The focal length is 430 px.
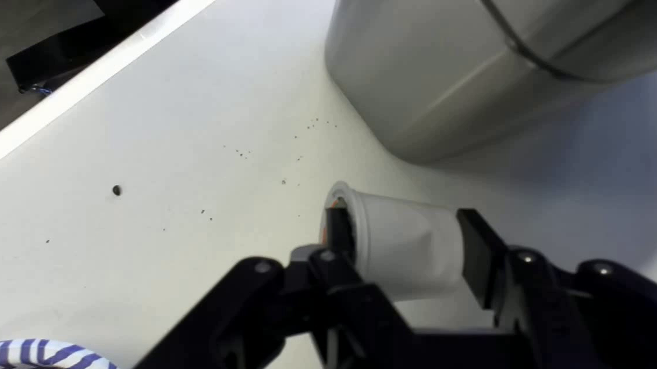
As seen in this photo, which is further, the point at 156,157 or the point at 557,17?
the point at 156,157

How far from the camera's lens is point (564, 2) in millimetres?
110

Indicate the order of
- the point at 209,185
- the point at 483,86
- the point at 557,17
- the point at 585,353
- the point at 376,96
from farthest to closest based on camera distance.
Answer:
the point at 209,185
the point at 376,96
the point at 483,86
the point at 557,17
the point at 585,353

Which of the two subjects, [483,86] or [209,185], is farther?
[209,185]

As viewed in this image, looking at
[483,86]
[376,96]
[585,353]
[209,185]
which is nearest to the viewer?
[585,353]

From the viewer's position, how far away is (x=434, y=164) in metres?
0.302

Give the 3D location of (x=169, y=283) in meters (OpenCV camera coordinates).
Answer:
(-0.102, 0.063, 0.270)

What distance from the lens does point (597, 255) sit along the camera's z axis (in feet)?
1.023

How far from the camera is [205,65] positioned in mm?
286

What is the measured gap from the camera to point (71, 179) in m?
0.268

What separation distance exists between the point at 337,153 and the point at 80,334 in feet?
0.653

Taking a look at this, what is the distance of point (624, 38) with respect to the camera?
0.112 metres

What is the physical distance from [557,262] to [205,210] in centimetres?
24.9

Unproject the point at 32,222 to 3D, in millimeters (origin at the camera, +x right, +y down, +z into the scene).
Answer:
(-184, 24, 263)

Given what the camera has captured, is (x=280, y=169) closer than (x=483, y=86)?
No

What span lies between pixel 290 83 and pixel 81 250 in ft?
0.562

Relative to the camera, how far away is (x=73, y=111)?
0.895ft

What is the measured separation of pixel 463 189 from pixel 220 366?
0.249 metres

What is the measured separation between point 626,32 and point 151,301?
0.883ft

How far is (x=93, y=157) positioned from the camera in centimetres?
27.1

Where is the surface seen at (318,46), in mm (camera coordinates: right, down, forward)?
(-7, -96, 298)

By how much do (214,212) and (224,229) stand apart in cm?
1.3

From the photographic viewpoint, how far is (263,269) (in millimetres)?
115
